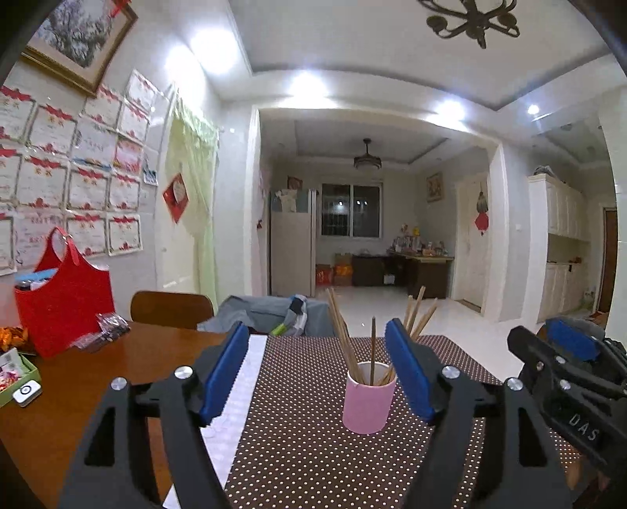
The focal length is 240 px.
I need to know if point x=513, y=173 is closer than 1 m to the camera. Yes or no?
no
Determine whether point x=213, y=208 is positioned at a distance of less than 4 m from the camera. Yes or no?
yes
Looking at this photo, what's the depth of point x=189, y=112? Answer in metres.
1.42 m
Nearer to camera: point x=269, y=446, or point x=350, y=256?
point x=269, y=446
